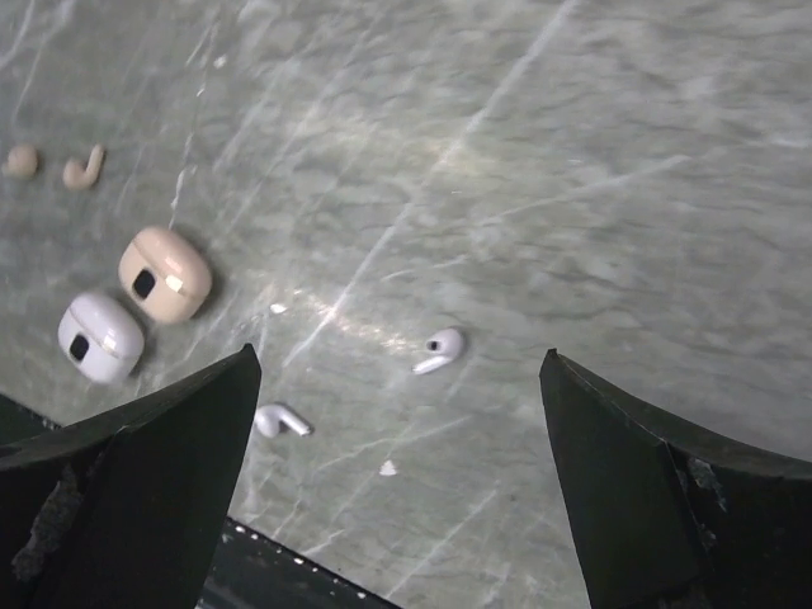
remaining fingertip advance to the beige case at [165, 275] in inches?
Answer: 4 inches.
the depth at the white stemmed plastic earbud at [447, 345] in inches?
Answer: 9 inches.
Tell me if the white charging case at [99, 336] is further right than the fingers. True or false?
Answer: False.
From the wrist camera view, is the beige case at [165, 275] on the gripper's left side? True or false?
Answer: True.
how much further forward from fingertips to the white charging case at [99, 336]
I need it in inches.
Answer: 3 inches.
